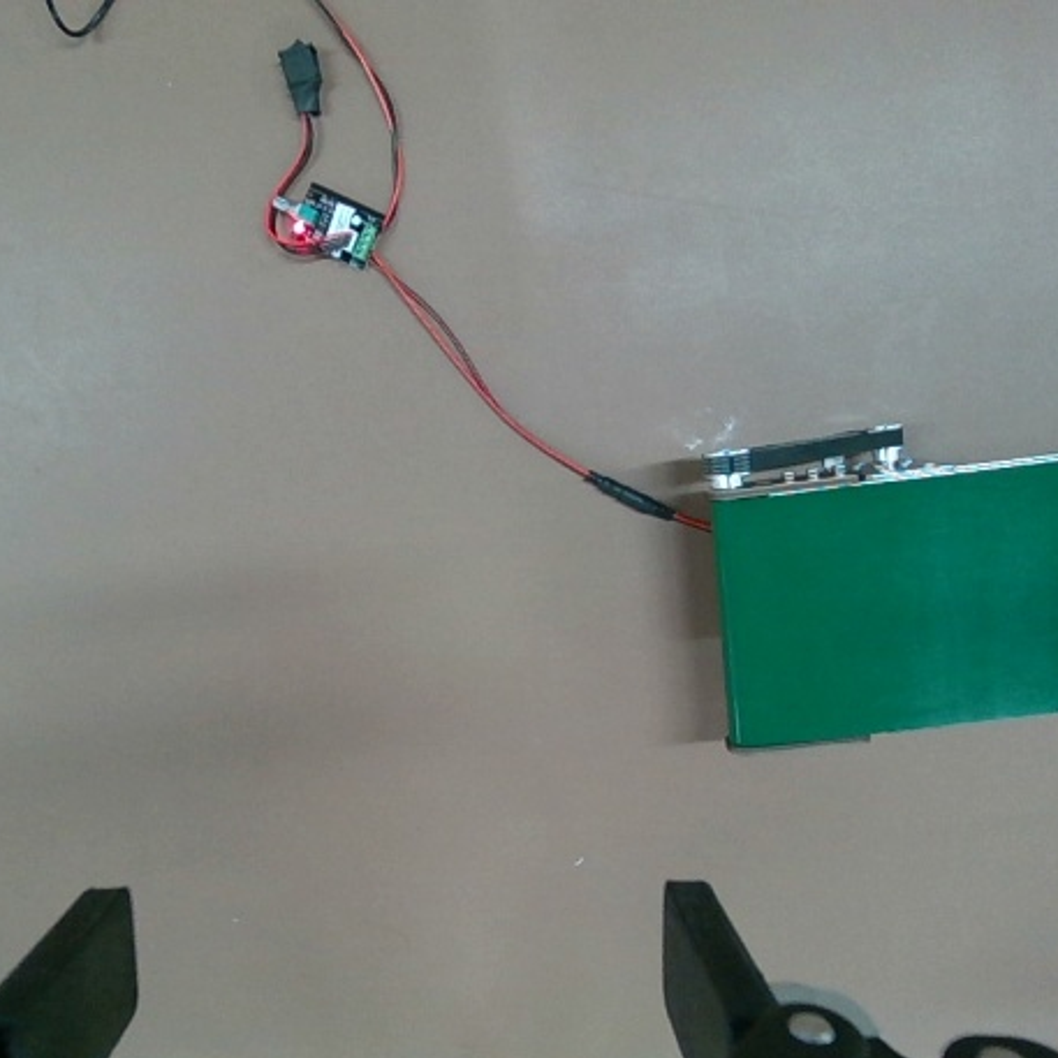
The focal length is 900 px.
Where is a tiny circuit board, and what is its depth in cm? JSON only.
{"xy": [343, 221], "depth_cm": 53.8}
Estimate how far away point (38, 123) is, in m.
0.542
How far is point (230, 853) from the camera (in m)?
0.630
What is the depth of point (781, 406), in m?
0.558
